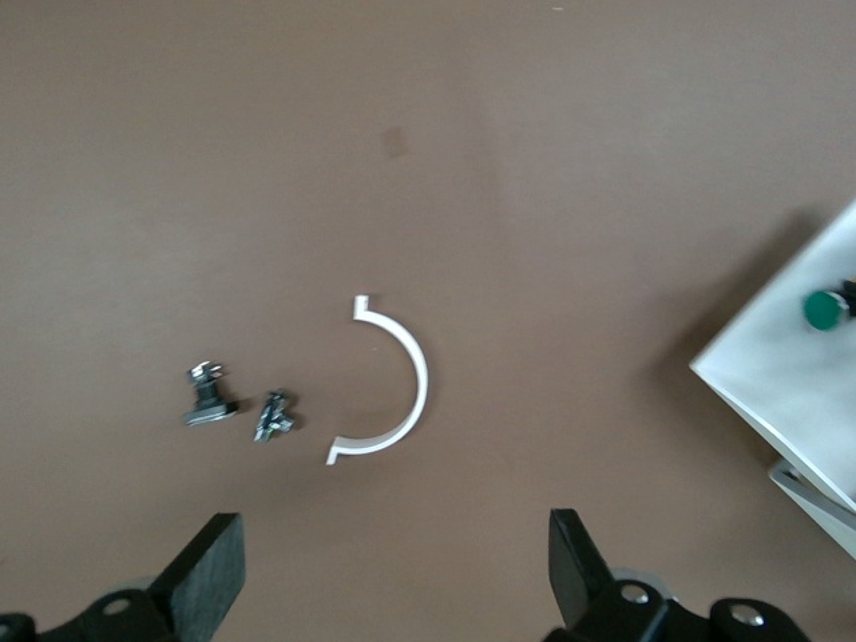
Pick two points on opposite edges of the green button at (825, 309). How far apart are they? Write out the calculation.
True size ≈ 4.0 cm
Edge pixels: (825, 292), (825, 329)
Size in the image = 329 - 292 = 37 px
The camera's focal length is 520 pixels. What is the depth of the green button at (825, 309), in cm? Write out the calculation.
Depth = focal length × true size / size in the image = 520 × 4.0 / 37 = 56.2 cm
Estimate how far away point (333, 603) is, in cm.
63.3
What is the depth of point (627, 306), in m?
0.57
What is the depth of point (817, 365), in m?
0.57
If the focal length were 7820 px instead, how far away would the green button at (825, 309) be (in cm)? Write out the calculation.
Depth = focal length × true size / size in the image = 7820 × 4.0 / 37 = 845.4 cm
